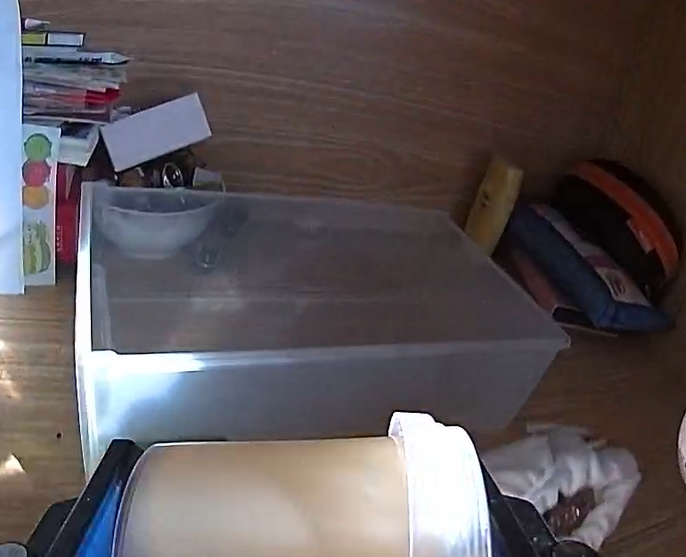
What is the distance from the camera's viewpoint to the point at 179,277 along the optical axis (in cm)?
35.8

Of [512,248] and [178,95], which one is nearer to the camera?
[178,95]

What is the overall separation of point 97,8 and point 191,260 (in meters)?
0.21

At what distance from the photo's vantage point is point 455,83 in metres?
0.48

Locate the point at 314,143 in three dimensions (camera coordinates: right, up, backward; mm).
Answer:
(-23, 118, -470)

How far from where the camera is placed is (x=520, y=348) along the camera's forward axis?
277 millimetres

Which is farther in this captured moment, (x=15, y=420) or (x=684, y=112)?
(x=684, y=112)

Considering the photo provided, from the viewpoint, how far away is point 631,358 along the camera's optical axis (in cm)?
45.3

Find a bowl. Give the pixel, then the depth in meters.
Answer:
(154,218), 0.326 meters

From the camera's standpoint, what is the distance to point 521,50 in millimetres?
481

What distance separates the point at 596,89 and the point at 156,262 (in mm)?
481

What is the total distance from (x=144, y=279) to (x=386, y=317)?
0.17 m

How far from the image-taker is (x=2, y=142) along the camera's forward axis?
262 millimetres

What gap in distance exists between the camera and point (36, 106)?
27.1 centimetres

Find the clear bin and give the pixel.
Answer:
[318,356]

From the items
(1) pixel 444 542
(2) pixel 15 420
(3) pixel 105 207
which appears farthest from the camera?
(3) pixel 105 207

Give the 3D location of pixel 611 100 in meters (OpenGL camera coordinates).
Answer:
(0.303, 0.201, -0.541)

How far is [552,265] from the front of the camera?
0.47m

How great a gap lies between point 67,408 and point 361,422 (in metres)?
0.15
